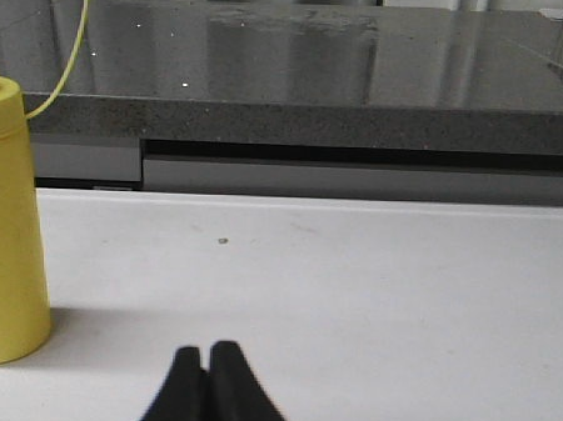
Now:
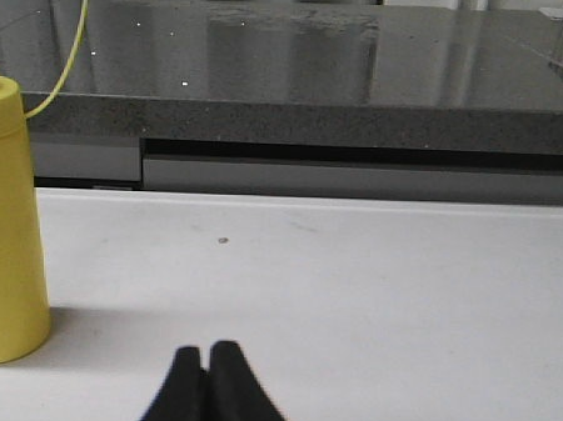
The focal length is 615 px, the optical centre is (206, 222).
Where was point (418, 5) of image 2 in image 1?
[418, 6]
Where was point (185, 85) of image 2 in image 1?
[185, 86]
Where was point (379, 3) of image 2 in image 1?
[379, 4]
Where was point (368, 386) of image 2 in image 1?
[367, 386]
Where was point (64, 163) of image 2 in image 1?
[64, 163]
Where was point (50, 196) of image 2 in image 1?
[51, 197]
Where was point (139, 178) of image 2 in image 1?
[139, 178]
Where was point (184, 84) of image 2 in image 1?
[184, 85]
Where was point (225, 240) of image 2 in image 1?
[225, 240]
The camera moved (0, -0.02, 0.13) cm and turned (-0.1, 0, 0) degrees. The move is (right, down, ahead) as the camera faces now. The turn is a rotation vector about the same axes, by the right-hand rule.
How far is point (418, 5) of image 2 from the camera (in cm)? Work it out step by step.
Match in image 1: (418, 6)
Lens distortion: small
With the camera's turn undone = (418, 6) rotated by (0.1, 0, 0) degrees = (418, 5)
Shift in x = 418 - 418 = 0 px, too small to triangulate
Depth by eye ≈ 109.0 cm
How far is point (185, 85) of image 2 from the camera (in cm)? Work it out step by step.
Match in image 1: (185, 86)
Lens distortion: small
With the camera's turn undone = (185, 86) rotated by (0.1, 0, 0) degrees = (185, 85)
Shift in x = 185 - 185 = 0 px, too small to triangulate
Depth by eye ≈ 59.3 cm
